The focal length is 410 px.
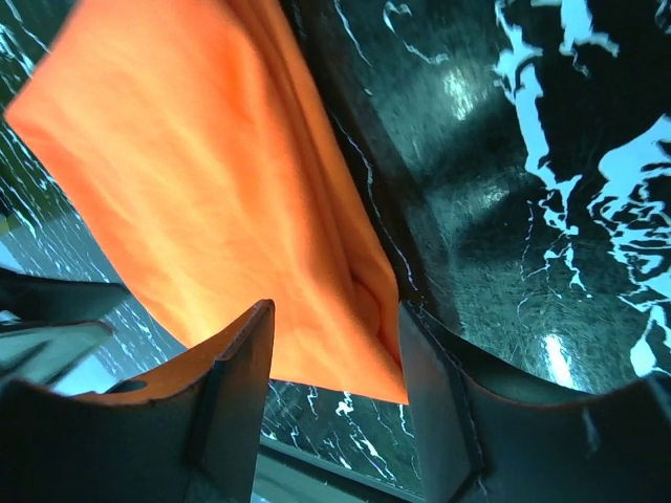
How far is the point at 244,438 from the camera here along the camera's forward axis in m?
0.102

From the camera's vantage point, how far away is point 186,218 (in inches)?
7.49

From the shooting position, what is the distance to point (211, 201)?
172 mm

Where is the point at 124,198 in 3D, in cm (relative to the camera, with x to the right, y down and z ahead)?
(-11.8, -3.2, 22.4)

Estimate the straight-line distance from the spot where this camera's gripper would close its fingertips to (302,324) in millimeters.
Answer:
35

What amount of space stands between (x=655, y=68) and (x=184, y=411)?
0.390 ft

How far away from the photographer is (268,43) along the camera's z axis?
12.9cm

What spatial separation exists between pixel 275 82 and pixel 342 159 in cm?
3.5

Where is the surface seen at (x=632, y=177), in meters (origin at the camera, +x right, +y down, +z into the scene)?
(0.076, -0.020, 0.105)

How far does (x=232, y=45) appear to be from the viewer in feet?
0.412

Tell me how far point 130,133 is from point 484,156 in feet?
0.480

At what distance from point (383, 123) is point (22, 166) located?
15.99 inches

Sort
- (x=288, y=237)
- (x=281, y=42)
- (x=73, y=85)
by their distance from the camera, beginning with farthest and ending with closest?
1. (x=73, y=85)
2. (x=288, y=237)
3. (x=281, y=42)

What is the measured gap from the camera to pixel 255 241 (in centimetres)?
17.2

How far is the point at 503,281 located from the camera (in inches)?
5.71

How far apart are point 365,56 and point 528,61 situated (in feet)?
0.161

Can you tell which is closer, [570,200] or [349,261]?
[570,200]

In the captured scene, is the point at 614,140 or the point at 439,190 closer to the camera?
the point at 614,140

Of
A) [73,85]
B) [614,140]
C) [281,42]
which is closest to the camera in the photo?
[614,140]

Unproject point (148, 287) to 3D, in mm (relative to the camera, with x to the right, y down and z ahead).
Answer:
(-127, 21, 271)

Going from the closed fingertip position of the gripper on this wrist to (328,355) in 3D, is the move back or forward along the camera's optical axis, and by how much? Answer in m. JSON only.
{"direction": "forward", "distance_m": 0.032}

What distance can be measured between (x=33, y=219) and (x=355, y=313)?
486 millimetres

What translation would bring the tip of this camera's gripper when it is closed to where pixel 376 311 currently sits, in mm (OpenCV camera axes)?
(17, 4, 22)

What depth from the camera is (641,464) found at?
0.115ft

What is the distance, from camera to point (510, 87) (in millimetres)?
110

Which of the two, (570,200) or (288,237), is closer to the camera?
(570,200)

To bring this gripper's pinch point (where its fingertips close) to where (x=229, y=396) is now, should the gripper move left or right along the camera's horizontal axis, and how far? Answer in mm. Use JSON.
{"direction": "left", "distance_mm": 22}
